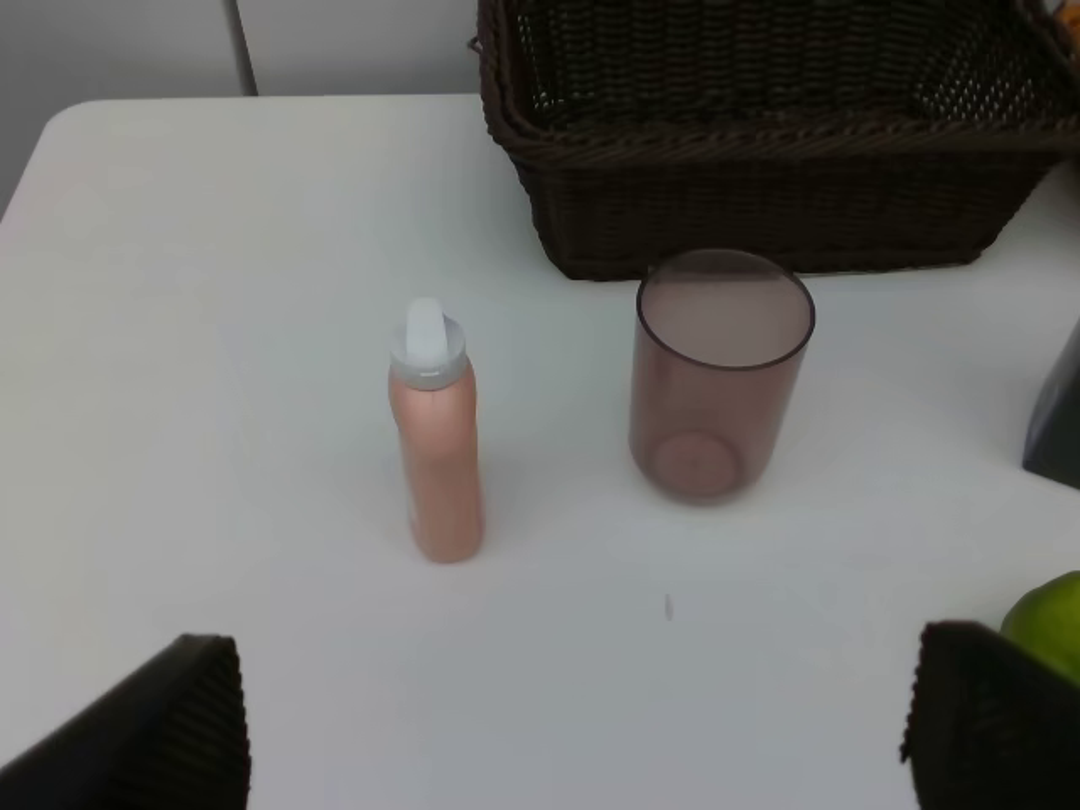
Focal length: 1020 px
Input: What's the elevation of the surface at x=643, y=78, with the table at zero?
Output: 2.8 centimetres.
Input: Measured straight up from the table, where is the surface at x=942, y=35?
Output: 5.4 centimetres.
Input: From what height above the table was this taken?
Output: 37.9 centimetres.
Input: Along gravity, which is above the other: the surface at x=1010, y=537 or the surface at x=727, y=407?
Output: The surface at x=727, y=407.
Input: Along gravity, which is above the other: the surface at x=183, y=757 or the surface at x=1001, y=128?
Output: The surface at x=183, y=757.
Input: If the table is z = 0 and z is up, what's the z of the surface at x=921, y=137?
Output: 10.6 centimetres.
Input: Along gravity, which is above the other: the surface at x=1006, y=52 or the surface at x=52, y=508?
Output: The surface at x=1006, y=52.
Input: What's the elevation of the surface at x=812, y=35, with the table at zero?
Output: 5.3 centimetres.
